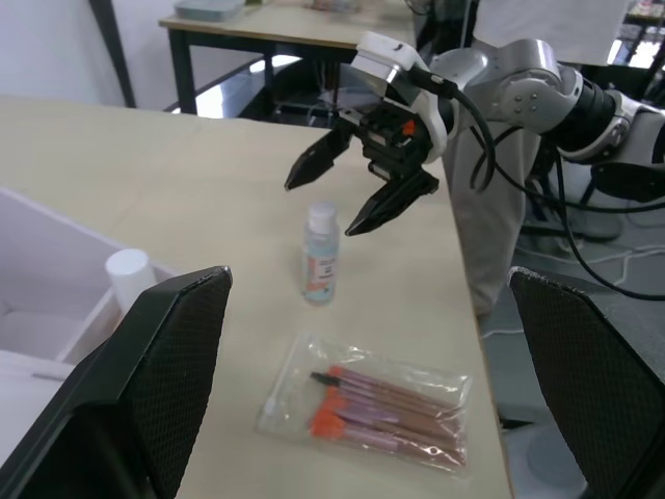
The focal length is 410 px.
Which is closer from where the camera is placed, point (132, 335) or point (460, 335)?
point (132, 335)

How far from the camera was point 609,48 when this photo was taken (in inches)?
33.17

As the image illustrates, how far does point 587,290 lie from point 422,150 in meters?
0.275

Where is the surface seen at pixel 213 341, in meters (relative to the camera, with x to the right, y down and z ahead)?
(-0.025, 0.021, 0.087)

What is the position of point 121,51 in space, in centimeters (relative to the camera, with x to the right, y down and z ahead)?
(-64.5, -59.2, 123.5)

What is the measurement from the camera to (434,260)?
458 millimetres

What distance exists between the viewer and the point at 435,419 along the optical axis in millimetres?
305

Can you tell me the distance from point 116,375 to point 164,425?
0.50 inches

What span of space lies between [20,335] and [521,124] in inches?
18.04

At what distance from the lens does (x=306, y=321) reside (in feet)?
1.243

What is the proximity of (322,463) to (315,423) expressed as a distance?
0.093 feet

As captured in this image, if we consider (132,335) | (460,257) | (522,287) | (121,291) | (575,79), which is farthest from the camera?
(460,257)

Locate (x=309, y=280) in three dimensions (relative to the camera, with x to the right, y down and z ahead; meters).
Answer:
(-0.021, 0.033, 0.380)

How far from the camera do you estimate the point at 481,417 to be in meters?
0.311

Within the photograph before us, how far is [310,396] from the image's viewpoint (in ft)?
1.036

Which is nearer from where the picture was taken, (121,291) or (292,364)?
(121,291)

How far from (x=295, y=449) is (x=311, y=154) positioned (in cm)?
23.3

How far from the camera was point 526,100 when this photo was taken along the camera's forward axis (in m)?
0.345

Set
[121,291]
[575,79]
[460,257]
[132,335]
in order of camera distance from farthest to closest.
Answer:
[460,257] → [575,79] → [121,291] → [132,335]

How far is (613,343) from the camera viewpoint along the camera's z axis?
2.62 inches

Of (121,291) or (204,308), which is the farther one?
(121,291)

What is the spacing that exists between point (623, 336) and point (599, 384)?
11mm

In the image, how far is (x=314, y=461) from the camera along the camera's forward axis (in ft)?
0.909
